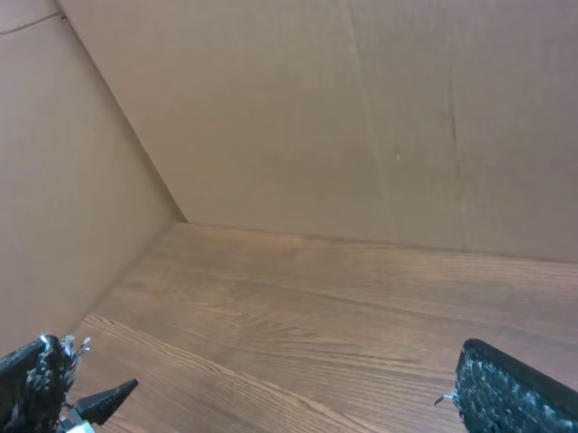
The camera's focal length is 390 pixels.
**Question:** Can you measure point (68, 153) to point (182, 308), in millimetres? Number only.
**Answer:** 505

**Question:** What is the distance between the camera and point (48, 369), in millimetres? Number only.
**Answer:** 80

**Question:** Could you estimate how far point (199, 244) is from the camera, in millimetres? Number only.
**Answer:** 1128

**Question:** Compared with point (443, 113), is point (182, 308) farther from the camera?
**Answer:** yep

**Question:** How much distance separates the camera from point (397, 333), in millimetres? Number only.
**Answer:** 694

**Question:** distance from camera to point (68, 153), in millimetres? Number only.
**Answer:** 985

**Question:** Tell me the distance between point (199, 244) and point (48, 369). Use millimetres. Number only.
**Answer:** 1071

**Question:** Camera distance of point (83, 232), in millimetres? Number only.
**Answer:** 1038

